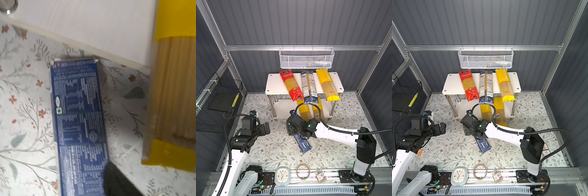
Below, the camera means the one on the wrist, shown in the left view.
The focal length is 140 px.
Between the spot at [183, 72] and the dark-blue box seen at [81, 118], the nearer to the camera turns out to be the spot at [183, 72].
Relative to the spot at [78, 10], the spot at [11, 42] is further back by 3.7 centimetres.
The spot at [29, 163] lies at roughly 21.5 centimetres from the camera.
The estimated depth of the spot at [138, 34] from the camera is 20.8 centimetres.
